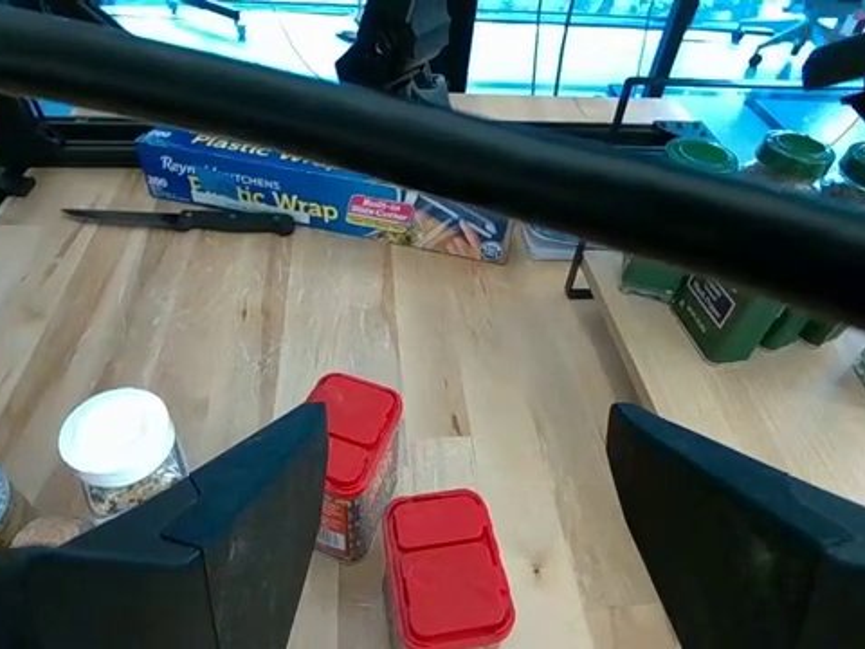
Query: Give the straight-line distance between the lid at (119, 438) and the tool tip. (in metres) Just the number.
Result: 0.198
